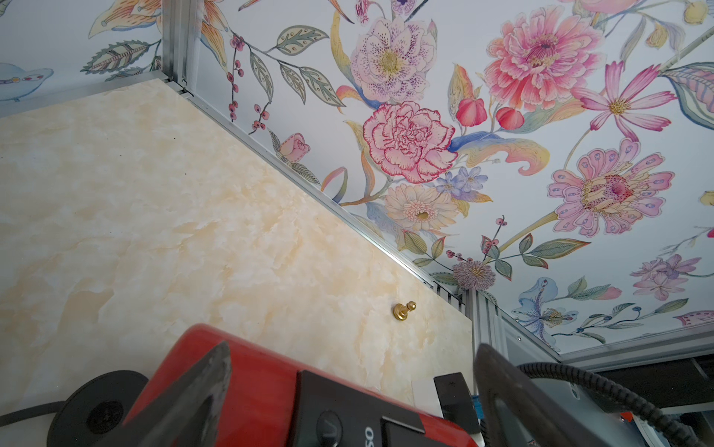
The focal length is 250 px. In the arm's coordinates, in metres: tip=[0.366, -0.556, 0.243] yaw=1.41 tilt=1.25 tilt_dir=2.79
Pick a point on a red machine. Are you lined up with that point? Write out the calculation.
Red machine: pixel (288, 405)
Going straight down, the gripper lands at: (316, 378)
Offset right in the picture ≈ -0.011 m
Offset up in the picture ≈ -0.011 m
Picture right, in the arm's axes = (cos(yaw), sin(yaw)) = (cos(1.41), sin(1.41)) = (0.160, 0.987)
Picture up, in the arm's axes = (-sin(yaw), cos(yaw)) = (-0.987, 0.160)
Move = offset right * picture right + offset up * picture up = -0.011 * (0.160, 0.987) + (-0.011) * (-0.987, 0.160) = (0.009, -0.013) m
Goal = tip + move = (0.366, -0.556) + (0.009, -0.013) = (0.375, -0.569) m
Distance to move = sqrt(0.009^2 + (-0.013)^2) = 0.016 m
Lined up (within 0.02 m)? 0.016 < 0.02, so yes
